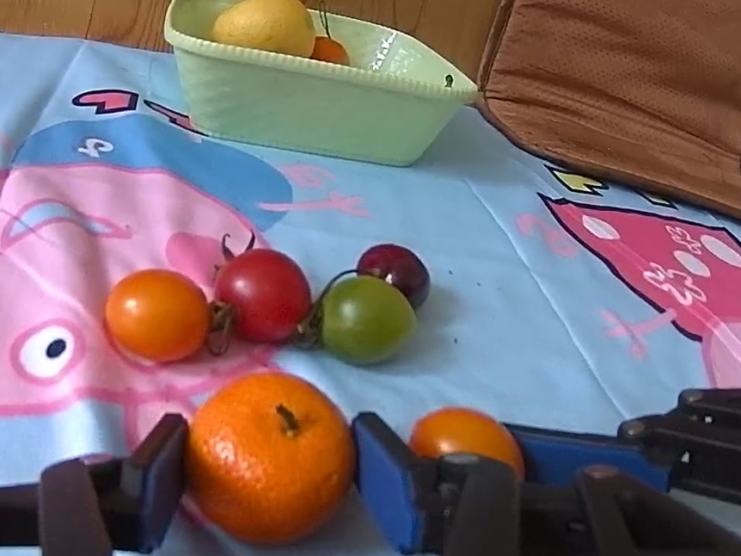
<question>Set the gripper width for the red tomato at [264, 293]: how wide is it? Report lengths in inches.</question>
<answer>1 in</answer>
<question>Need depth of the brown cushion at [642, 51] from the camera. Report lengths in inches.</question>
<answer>20 in</answer>
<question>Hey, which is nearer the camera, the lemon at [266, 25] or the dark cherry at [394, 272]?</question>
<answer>The dark cherry</answer>
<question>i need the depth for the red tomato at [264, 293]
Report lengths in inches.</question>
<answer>8 in</answer>
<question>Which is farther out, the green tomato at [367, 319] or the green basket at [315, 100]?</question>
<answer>The green basket</answer>
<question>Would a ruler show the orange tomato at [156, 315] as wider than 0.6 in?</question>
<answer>Yes</answer>
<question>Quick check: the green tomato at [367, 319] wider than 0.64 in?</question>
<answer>Yes</answer>
